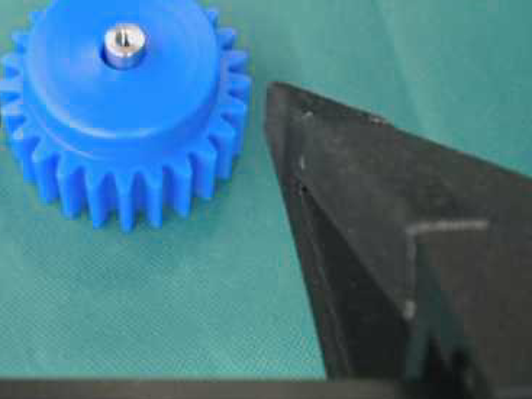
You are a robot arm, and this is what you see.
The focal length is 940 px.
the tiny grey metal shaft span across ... 13 millimeters
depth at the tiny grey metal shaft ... 281 millimeters
